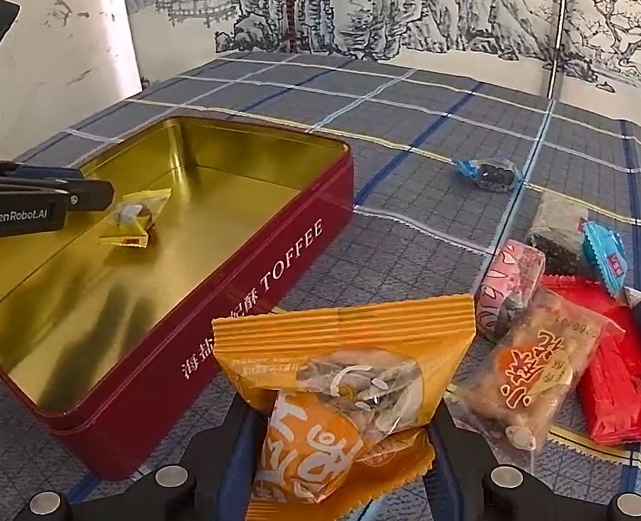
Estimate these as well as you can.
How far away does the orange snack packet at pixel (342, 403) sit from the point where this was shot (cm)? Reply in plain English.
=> Measured from the camera, the orange snack packet at pixel (342, 403) is 9.1 cm away.
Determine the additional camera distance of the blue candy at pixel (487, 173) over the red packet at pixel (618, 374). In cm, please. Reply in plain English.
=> Taking the red packet at pixel (618, 374) as the reference, the blue candy at pixel (487, 173) is farther away by 14.6 cm.
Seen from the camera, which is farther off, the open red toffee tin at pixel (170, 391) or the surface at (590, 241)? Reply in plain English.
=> Comparing how far the open red toffee tin at pixel (170, 391) and the surface at (590, 241) are from the camera, the farther is the surface at (590, 241).
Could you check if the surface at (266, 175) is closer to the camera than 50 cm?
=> yes
